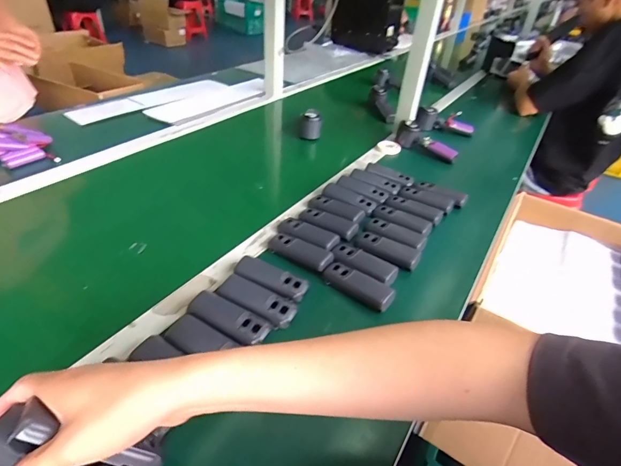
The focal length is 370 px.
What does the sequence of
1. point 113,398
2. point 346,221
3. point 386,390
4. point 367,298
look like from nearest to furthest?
point 113,398 < point 386,390 < point 367,298 < point 346,221

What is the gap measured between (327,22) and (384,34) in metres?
0.29

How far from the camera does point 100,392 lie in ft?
0.80

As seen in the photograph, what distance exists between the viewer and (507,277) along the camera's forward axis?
0.86 metres

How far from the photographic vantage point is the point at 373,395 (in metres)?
0.27

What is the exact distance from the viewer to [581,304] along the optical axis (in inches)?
31.33

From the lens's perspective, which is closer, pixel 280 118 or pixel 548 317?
pixel 548 317

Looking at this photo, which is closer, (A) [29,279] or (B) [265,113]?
(A) [29,279]

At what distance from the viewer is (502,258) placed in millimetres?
860

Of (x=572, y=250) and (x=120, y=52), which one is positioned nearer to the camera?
(x=572, y=250)

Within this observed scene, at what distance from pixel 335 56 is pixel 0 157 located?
3.960 feet

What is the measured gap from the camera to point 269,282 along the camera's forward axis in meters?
0.52

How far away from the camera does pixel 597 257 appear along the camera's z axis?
0.78 m

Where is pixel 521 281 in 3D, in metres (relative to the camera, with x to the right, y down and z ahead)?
(0.485, 0.111, 0.849)

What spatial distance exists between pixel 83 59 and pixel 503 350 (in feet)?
5.43

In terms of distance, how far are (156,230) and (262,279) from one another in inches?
16.57

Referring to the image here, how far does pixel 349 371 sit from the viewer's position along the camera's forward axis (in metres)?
0.27

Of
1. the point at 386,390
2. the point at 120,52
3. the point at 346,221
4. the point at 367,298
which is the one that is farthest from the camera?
the point at 120,52

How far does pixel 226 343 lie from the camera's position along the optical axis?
1.428 feet

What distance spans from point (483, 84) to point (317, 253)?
1.30m

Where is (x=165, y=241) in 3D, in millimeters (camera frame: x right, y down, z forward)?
(-330, 20, 839)

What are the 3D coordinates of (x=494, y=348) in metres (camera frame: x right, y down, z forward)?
(0.133, 0.083, 0.266)

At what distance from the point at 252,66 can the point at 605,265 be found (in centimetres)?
130.9
